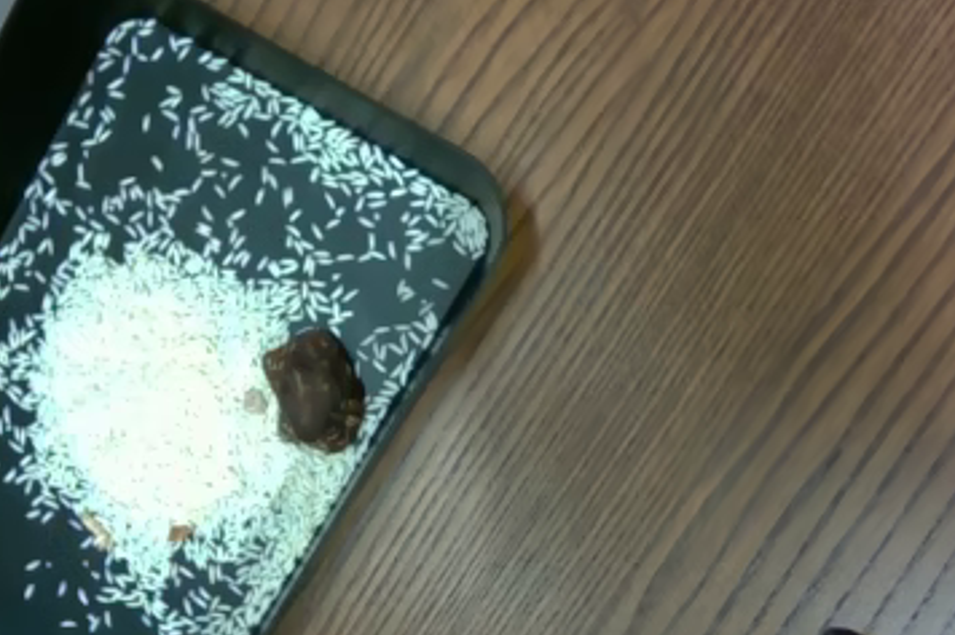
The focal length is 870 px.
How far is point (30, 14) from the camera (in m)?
0.302
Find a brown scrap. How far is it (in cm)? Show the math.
Location: (312, 387)
Endpoints: (301, 331), (331, 451)
Span in the image = √((331 − 301)² + (451 − 331)²) = 124 px
Actual span ≈ 4.4 cm
Depth = focal length × actual span ÷ span in the image = 870 × 4.4 ÷ 124 = 30.9 cm
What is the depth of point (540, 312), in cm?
30.6
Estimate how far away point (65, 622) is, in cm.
34.4
